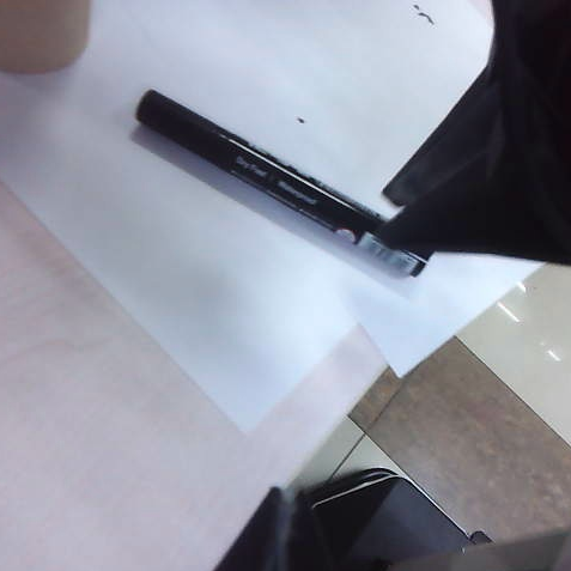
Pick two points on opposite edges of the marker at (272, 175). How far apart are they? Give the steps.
Actual span ~ 13.7 cm
Endpoints: (142, 100), (425, 264)
Apparent span = sqrt((425 - 142)**2 + (264 - 100)**2) = 327 px
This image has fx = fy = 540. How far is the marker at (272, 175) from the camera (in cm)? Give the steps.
Depth = focal length * actual span / apparent span = 540 * 13.7 / 327 = 22.6 cm
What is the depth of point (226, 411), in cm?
19.9
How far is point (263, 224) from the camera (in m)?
0.235
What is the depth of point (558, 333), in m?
1.236
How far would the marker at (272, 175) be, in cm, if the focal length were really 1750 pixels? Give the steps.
Depth = focal length * actual span / apparent span = 1750 * 13.7 / 327 = 73.3 cm
